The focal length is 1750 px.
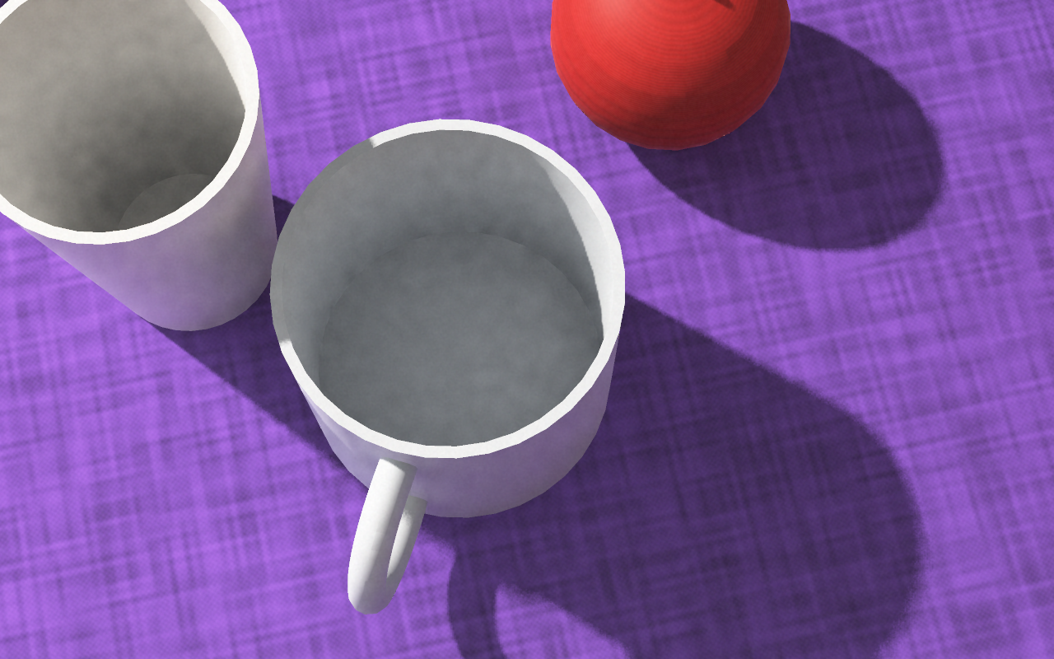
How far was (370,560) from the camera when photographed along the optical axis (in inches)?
17.34

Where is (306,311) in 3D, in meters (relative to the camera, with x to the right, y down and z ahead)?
(-0.062, -0.005, 0.491)

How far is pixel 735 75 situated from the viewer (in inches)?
19.49

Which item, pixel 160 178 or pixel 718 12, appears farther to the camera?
pixel 160 178

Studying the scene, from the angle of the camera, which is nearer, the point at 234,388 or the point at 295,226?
the point at 295,226

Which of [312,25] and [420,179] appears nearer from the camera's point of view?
[420,179]

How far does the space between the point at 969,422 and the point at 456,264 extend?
6.32 inches

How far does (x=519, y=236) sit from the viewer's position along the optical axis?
1.727 feet

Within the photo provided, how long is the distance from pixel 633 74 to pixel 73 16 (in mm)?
153

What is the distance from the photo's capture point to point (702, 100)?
49.7 cm

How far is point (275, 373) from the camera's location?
0.526 m

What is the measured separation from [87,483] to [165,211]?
3.39 inches

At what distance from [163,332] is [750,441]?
18.0 centimetres

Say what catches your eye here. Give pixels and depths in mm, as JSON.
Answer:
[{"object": "mug", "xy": [447, 326], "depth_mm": 526}]

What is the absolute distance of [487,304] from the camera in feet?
1.732

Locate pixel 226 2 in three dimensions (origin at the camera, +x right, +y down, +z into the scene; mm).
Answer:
(-96, -105, 560)

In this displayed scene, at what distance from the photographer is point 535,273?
1.741ft

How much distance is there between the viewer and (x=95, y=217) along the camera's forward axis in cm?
51.7
